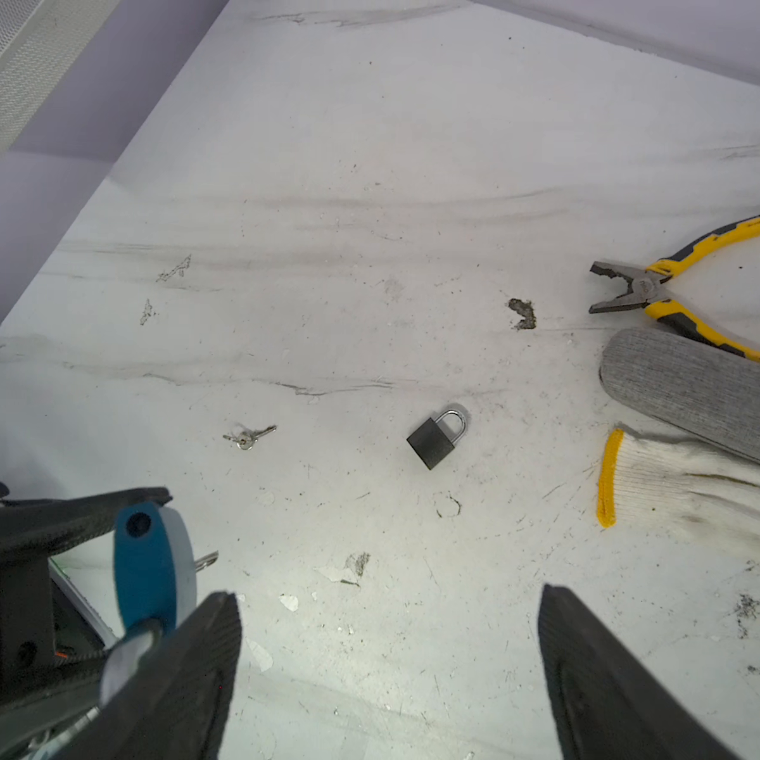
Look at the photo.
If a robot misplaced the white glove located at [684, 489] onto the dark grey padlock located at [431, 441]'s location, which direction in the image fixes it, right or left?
right
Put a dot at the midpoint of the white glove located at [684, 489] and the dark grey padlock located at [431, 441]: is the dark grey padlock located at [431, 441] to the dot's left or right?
left
